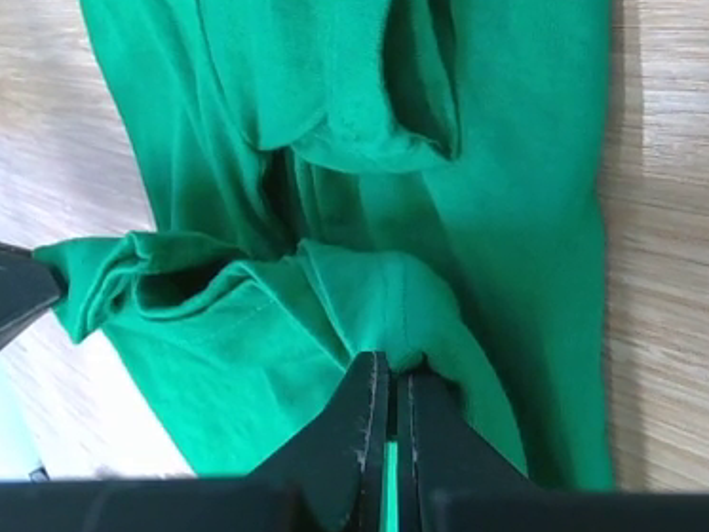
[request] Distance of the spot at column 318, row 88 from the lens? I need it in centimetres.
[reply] 17.1
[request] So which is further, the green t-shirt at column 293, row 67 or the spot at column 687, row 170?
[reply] green t-shirt at column 293, row 67
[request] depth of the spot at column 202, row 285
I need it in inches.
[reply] 9.0
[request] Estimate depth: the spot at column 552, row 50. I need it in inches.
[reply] 5.4
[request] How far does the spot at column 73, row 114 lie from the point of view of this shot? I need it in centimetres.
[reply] 34.4
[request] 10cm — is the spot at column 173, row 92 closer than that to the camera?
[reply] no
